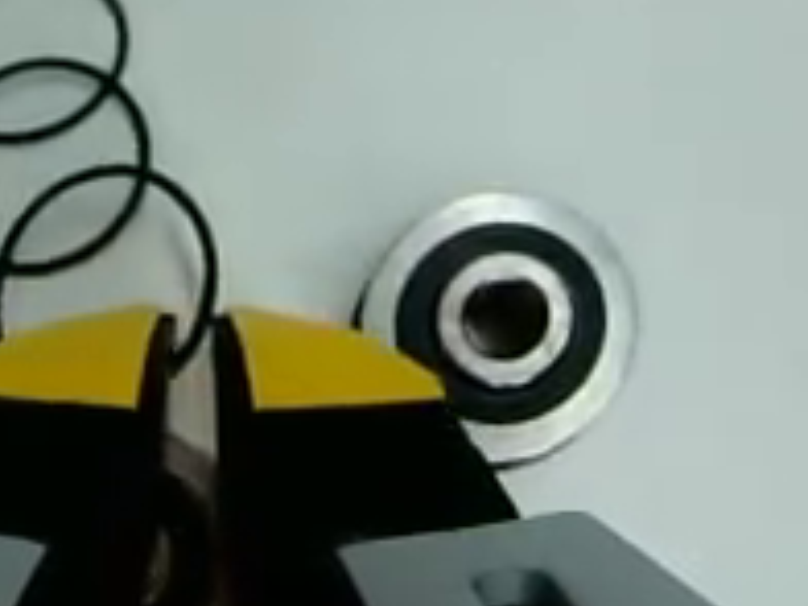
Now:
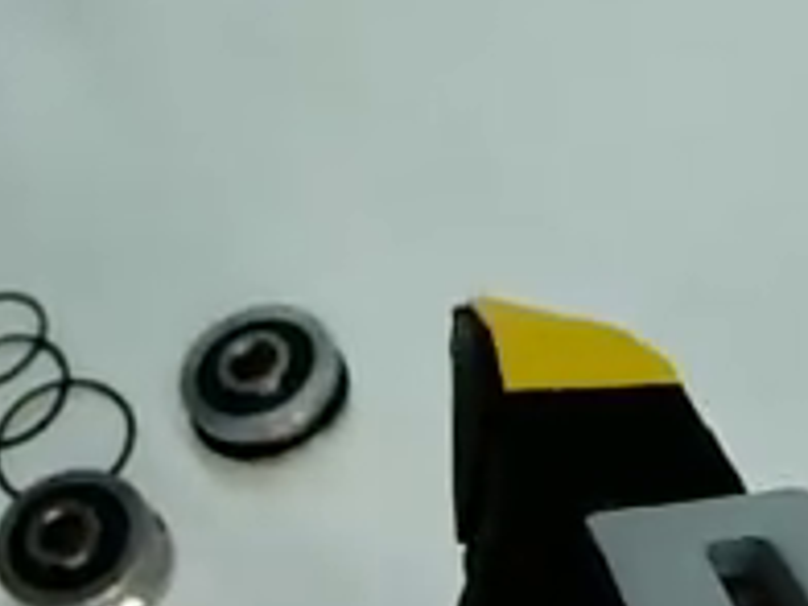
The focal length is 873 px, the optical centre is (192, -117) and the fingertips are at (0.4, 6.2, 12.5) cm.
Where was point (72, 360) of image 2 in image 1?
[145, 124]
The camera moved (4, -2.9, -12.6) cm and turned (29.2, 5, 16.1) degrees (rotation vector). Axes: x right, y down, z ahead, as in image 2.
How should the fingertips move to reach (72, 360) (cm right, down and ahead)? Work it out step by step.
Same point in image 1: (145, 124)
Lens distortion: too large to triangulate
Depth by eye: about 23.9 cm
Right of the camera: about -3.7 cm
Down from the camera: about 14.7 cm
Offset = (right, down, depth) - fingertips = (-3.7, 14.7, 23.9) - (0.4, 6.2, 12.5) = (-4.1, 8.5, 11.4) cm
If I closed now, would that point be between the fingertips? no
